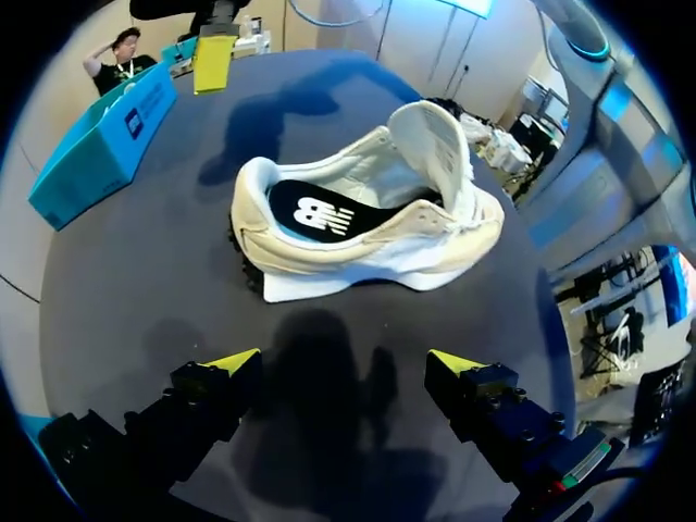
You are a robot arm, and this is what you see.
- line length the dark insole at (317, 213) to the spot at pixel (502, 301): 24.8 cm
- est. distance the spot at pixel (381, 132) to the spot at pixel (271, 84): 46.4 cm
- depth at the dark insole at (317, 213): 16.3 cm
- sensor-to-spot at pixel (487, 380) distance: 6.4 cm
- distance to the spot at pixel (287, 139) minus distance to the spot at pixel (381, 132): 15.9 cm
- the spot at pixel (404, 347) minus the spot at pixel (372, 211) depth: 2.8 cm
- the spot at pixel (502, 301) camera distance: 24.1 cm
